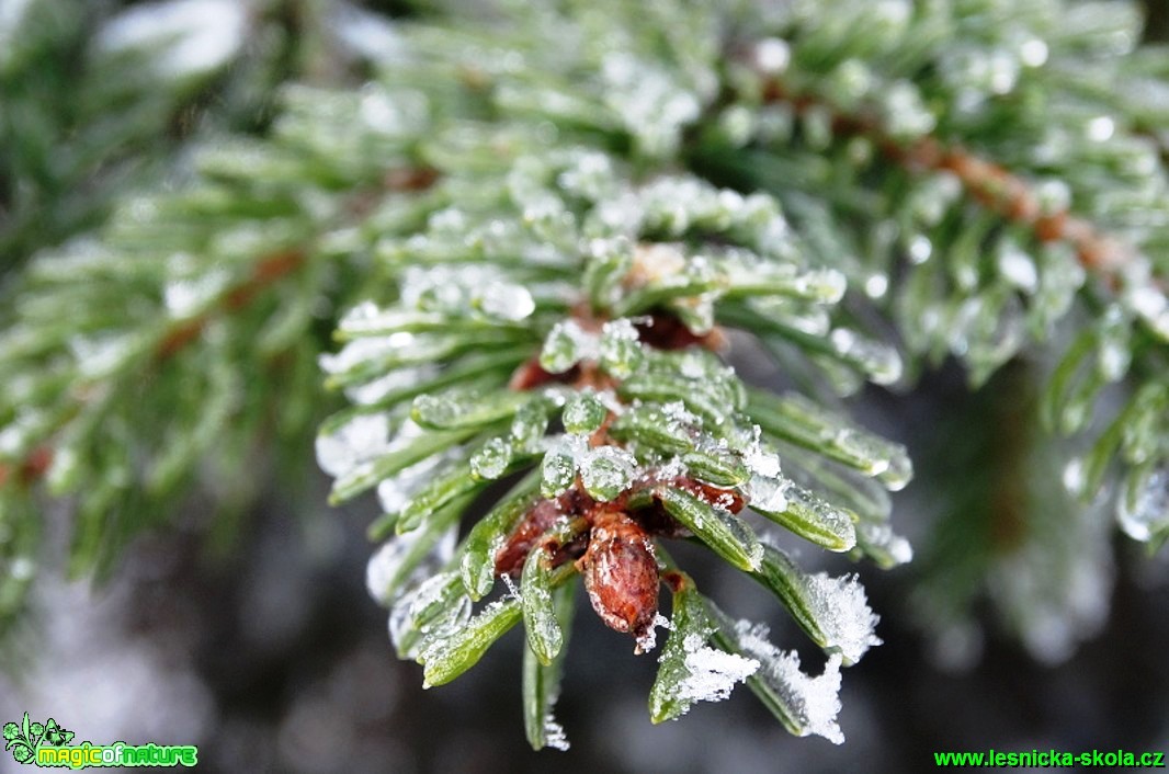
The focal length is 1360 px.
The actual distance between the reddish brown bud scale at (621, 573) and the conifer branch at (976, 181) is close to 5cm.
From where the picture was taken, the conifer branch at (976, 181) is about 10cm away.
